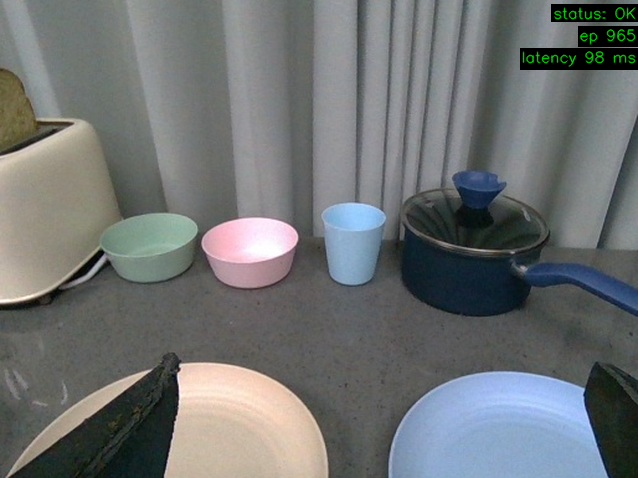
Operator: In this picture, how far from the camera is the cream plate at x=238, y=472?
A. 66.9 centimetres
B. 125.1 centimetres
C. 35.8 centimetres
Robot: C
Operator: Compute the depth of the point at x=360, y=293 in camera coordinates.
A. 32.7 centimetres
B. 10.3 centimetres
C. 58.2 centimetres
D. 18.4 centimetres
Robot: C
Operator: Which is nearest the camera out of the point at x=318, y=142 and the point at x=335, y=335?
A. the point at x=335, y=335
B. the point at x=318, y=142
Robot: A
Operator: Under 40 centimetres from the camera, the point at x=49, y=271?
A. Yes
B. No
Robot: B
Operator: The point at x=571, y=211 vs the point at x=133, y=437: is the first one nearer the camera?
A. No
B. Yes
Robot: A
